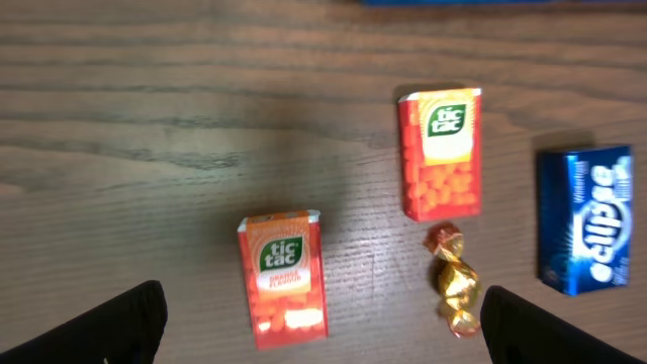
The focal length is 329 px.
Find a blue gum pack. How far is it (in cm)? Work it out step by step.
Position in the image: (585, 216)
Edges: (583, 150), (585, 291)
Apparent size = sqrt((585 - 583)**2 + (291 - 150)**2) = 141 px
Real size ~ 7.6 cm
Depth = focal length * real size / apparent size = 329 * 7.6 / 141 = 17.7 cm
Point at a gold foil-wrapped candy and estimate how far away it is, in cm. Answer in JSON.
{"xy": [454, 283], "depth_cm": 17.2}
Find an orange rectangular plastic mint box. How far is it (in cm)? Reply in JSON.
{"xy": [284, 278], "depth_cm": 15.8}
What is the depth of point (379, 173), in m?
0.17
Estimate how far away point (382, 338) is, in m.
0.18
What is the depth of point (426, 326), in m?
0.19
